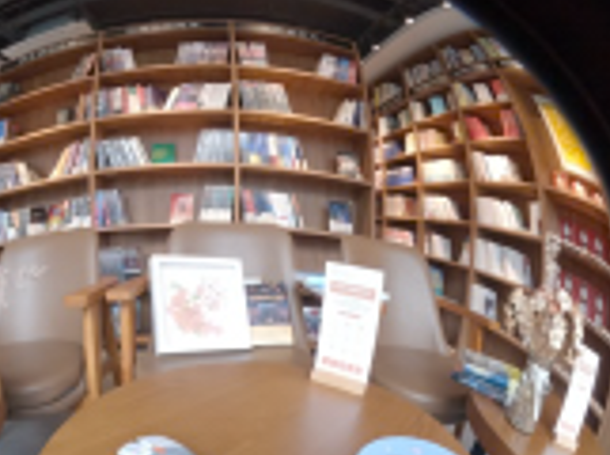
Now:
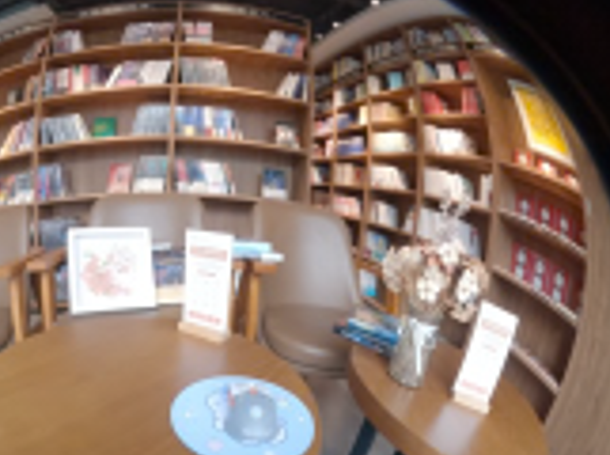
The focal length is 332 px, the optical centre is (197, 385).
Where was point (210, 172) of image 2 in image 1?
[278, 204]
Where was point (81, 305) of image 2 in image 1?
[168, 343]
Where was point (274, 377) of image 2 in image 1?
[429, 434]
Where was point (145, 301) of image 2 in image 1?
[239, 342]
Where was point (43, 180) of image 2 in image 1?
[100, 206]
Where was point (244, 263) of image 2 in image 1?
hidden
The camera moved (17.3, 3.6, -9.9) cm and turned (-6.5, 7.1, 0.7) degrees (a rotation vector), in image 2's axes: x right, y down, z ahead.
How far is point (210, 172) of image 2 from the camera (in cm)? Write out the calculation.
Same point in image 1: (278, 204)
Lens distortion: too large to triangulate
Depth by eye ≈ 172.8 cm
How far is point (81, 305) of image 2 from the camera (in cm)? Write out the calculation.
Same point in image 1: (168, 343)
Lens distortion: too large to triangulate
Depth by eye ≈ 99.6 cm
